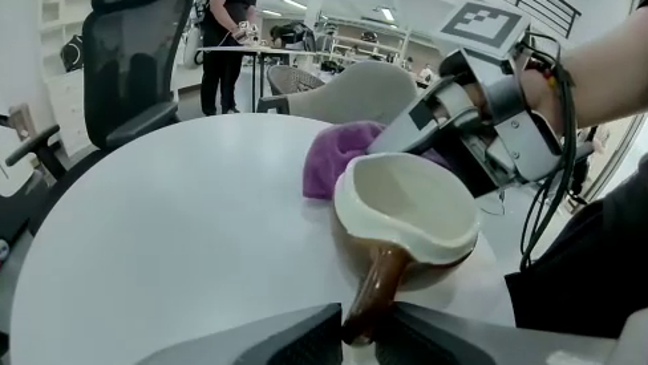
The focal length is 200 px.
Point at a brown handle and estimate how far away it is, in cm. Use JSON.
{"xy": [377, 292], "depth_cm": 8.7}
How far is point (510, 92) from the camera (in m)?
0.10
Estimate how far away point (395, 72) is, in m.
0.61
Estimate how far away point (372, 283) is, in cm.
8.8
